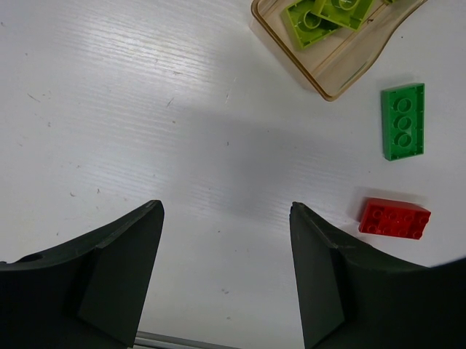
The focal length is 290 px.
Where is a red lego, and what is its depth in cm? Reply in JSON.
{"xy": [386, 217], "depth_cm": 27.4}
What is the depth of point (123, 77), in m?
0.24
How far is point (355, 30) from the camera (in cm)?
19.2
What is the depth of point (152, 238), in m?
0.14
